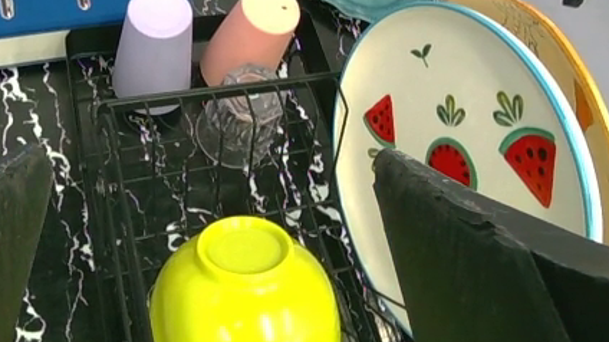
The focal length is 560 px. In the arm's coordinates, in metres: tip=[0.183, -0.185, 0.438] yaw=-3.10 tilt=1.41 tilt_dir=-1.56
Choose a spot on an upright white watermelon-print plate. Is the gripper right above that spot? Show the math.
Upright white watermelon-print plate: pixel (464, 150)
Where the gripper would land: (149, 298)
Error right in the picture ≈ 0.160 m
Error up in the picture ≈ 0.070 m
Picture right, in the arm's axes = (cos(yaw), sin(yaw)) = (cos(-3.10), sin(-3.10)) = (-0.999, -0.042)
Picture up, in the arm's axes = (-sin(yaw), cos(yaw)) = (0.042, -0.999)
Move = error right × picture right + error up × picture up = 0.160 × (-0.999, -0.042) + 0.070 × (0.042, -0.999) = (-0.157, -0.077) m
New position = tip + move = (0.183, -0.185) + (-0.157, -0.077) = (0.026, -0.262) m
Distance to move = √((-0.157)² + (-0.077)²) = 0.175 m
Lined up (within 0.02 m)? 0.175 ≥ 0.02, so no
